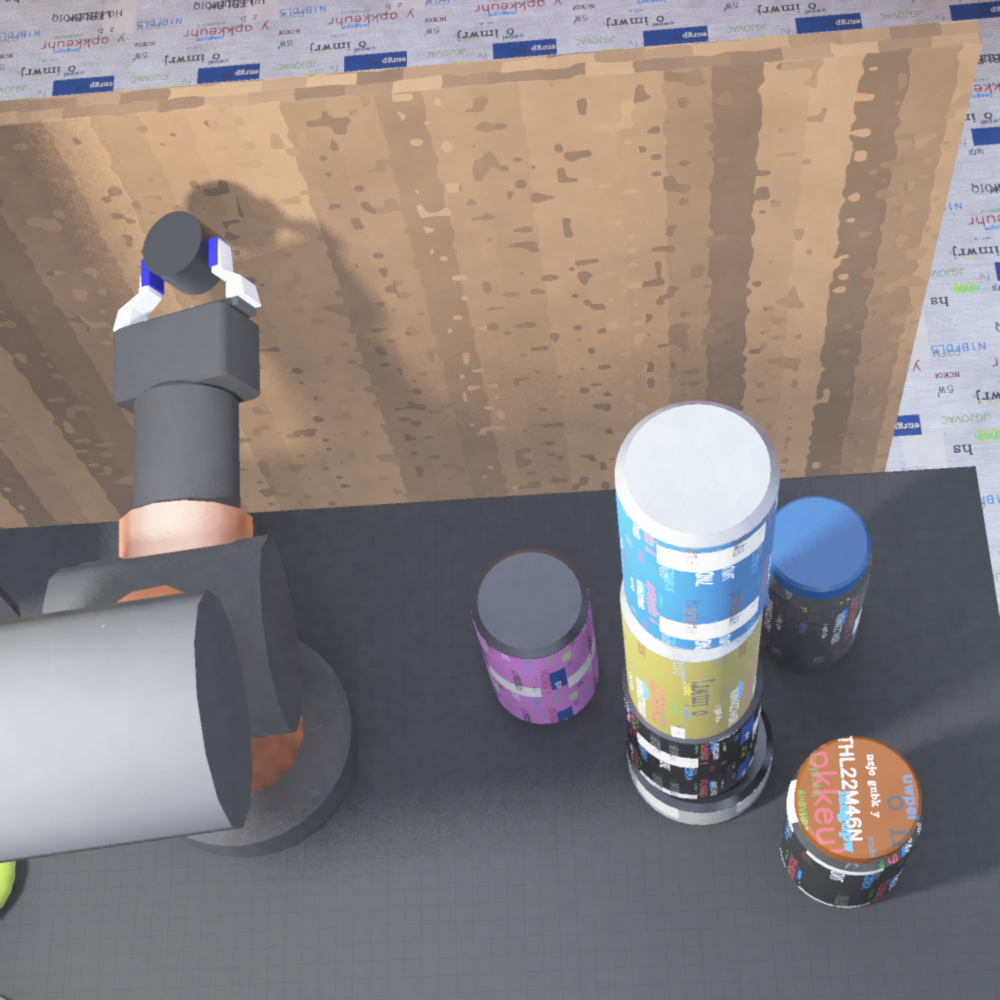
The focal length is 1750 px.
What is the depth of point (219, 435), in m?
1.043
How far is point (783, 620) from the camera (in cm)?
100.1
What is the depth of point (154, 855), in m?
1.054
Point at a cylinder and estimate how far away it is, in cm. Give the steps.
Position in the image: (181, 252)
Edge pixels: (151, 228), (220, 278)
Size in pixels = √((220 − 151)² + (278 − 228)²) = 85 px
Actual size ≈ 5.4 cm
Depth = focal length × actual size ÷ size in pixels = 1750 × 5.4 ÷ 85 = 111.2 cm
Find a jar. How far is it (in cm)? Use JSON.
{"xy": [815, 583], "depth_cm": 95.5}
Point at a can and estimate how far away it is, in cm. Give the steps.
Position in the image: (536, 635)
Edge pixels: (481, 645), (592, 627)
Size in pixels = √((592 − 481)² + (645 − 627)²) = 112 px
Actual size ≈ 6.3 cm
Depth = focal length × actual size ÷ size in pixels = 1750 × 6.3 ÷ 112 = 98.4 cm
